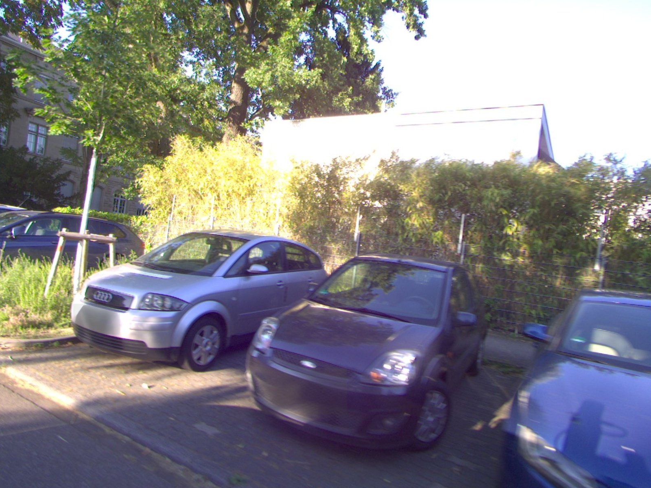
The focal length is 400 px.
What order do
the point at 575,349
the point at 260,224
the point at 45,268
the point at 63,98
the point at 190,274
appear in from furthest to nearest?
1. the point at 260,224
2. the point at 45,268
3. the point at 63,98
4. the point at 190,274
5. the point at 575,349

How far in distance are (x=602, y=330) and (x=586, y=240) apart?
5615mm

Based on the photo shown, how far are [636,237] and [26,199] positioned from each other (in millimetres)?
42598

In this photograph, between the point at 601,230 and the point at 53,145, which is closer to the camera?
the point at 601,230

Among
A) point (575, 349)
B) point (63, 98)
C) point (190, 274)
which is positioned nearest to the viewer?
point (575, 349)

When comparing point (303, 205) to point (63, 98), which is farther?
point (303, 205)

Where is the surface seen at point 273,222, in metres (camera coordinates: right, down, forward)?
(-1.41, -0.58, 11.13)

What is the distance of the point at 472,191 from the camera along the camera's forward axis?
27.1 ft

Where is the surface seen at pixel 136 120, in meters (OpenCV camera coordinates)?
(-3.56, -2.24, 7.82)

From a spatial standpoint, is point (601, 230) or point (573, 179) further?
point (601, 230)

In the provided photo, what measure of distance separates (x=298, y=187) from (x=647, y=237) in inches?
299

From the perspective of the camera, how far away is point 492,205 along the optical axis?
25.3 feet

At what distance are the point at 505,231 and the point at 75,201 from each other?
131 feet

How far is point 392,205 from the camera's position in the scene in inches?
367

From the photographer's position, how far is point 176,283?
4292 mm

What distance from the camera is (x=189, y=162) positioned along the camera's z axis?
491 inches

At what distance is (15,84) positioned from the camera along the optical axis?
5.96 meters

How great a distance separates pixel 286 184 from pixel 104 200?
4683cm

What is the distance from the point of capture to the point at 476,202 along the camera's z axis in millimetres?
8358

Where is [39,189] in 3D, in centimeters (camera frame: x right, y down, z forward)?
(-2256, -414, 3294)

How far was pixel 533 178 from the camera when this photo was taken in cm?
786

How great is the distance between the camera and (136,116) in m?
6.93

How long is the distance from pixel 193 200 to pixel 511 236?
375 inches
